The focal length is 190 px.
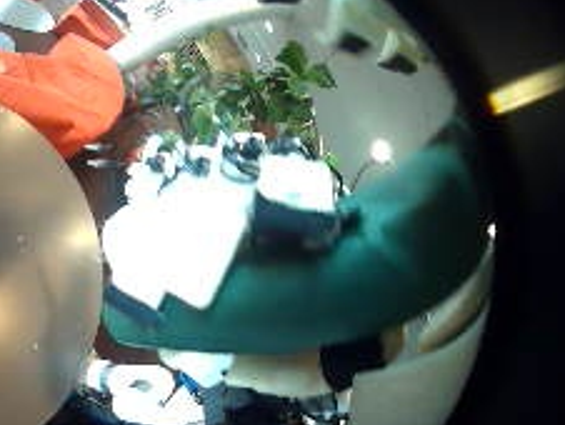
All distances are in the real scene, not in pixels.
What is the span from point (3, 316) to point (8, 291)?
5.9 centimetres

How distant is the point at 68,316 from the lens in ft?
0.637

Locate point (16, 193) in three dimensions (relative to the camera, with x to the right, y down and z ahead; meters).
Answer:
(-0.553, -0.090, 0.122)

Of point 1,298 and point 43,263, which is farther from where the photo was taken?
point 43,263

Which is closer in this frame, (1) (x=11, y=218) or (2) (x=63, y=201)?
(1) (x=11, y=218)

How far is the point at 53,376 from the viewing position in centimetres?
8.4

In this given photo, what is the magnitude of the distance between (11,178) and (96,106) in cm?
139.8

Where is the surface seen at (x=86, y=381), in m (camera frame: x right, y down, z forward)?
(-0.434, 0.469, 0.171)

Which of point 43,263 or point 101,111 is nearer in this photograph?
point 43,263

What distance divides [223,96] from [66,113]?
5.247 feet

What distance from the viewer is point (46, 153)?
0.232m

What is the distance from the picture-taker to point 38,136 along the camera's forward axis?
0.685 ft

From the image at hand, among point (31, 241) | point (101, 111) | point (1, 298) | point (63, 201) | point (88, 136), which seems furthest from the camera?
point (101, 111)

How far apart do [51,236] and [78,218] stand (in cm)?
12.3

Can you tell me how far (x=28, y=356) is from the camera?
47 mm

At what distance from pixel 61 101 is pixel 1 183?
0.677m

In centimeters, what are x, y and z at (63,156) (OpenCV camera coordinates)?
(-137.1, -51.5, 66.8)

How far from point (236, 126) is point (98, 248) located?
0.861m

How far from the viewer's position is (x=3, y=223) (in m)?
0.078

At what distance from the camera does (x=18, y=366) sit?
0.043 ft

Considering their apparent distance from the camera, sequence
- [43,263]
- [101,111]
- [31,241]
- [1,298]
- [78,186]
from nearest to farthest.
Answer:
[1,298] < [31,241] < [43,263] < [78,186] < [101,111]

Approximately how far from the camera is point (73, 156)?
874 millimetres

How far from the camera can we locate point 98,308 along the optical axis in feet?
0.999
